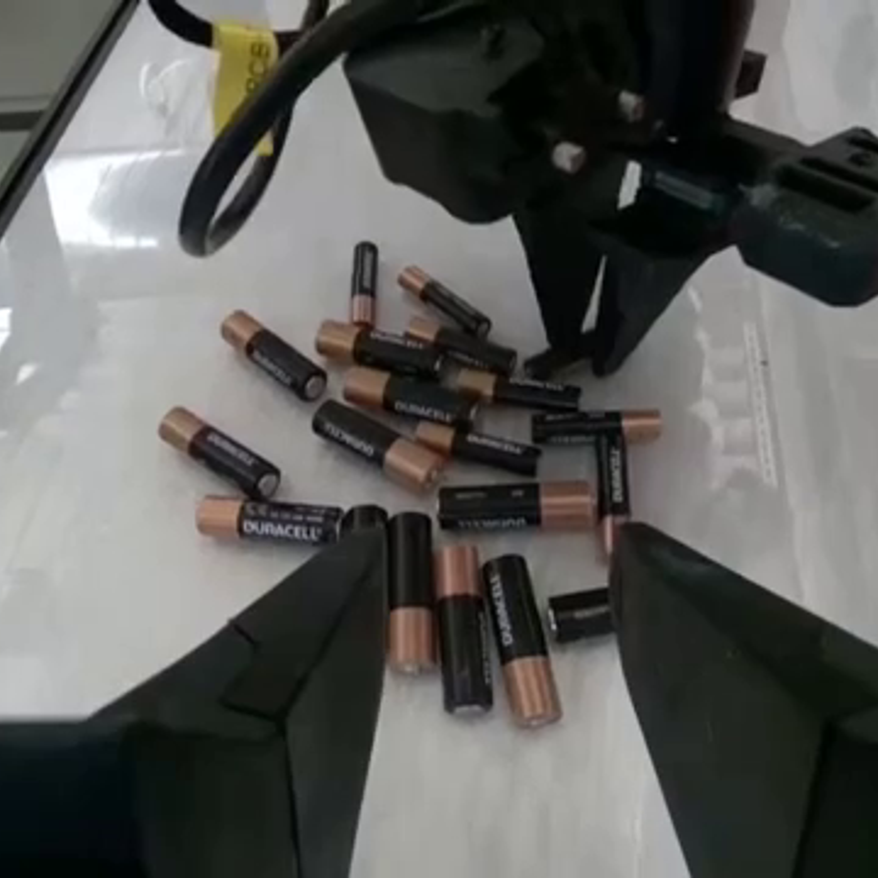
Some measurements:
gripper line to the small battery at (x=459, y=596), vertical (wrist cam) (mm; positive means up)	-71
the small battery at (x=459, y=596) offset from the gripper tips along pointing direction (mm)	105
